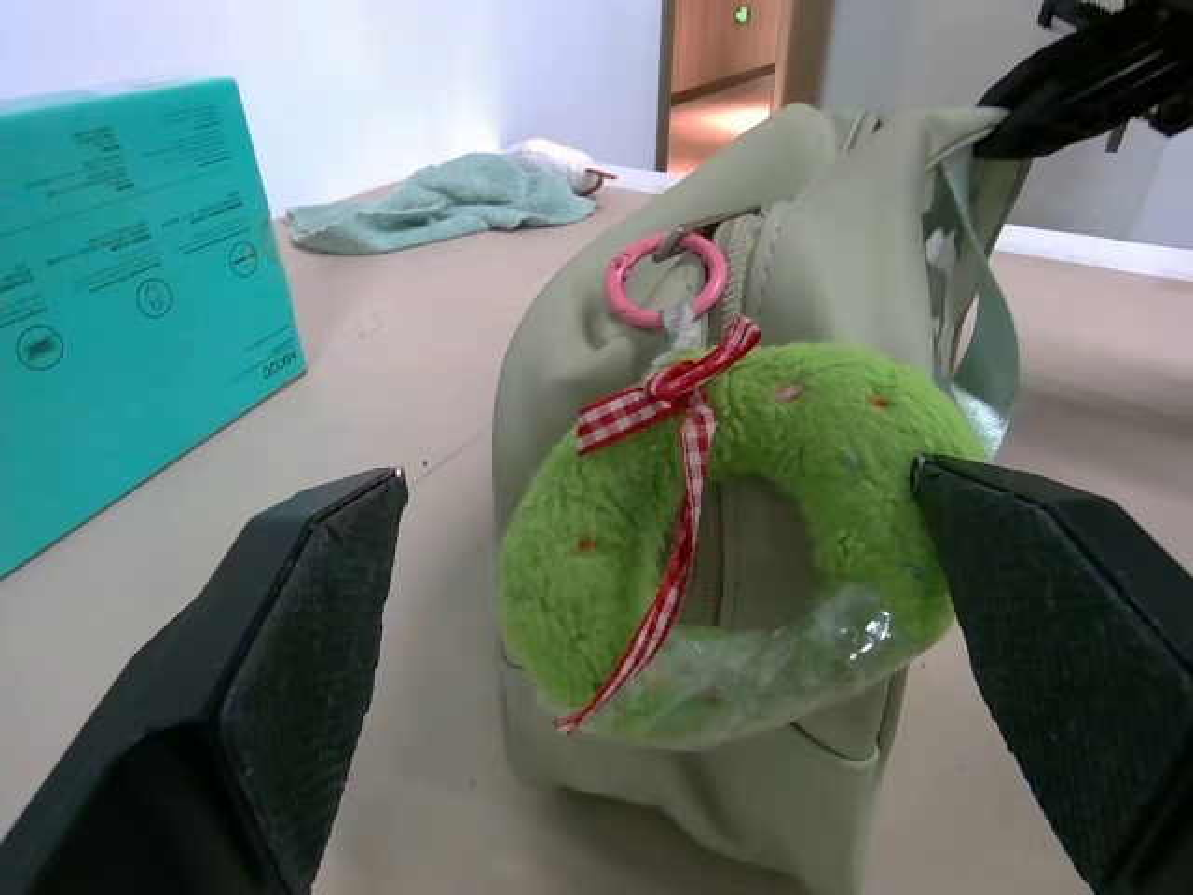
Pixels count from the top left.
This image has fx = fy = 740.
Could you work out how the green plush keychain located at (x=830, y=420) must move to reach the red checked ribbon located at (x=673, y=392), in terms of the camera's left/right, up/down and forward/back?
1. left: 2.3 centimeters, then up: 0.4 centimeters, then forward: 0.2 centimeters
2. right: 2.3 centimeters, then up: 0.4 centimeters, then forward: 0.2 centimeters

1

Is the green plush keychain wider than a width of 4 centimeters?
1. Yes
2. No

1

